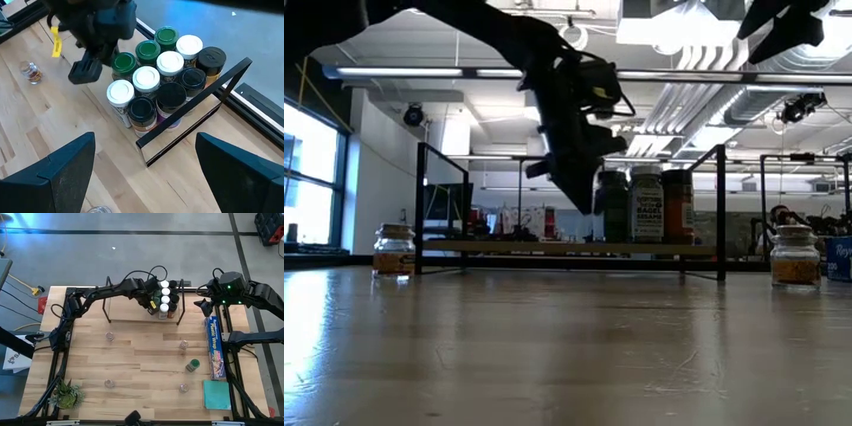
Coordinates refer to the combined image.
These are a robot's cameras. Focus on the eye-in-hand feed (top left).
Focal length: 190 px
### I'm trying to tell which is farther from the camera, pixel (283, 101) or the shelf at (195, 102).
pixel (283, 101)

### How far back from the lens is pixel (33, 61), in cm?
roughly 55.8 cm

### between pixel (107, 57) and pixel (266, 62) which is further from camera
pixel (266, 62)

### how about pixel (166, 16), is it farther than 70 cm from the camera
yes

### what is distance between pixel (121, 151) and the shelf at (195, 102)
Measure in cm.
roughly 22.3 cm

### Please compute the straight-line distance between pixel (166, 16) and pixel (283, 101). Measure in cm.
roughly 111.6 cm

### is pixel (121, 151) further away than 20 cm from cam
yes

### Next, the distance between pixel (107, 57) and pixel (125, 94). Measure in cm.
roughly 7.7 cm

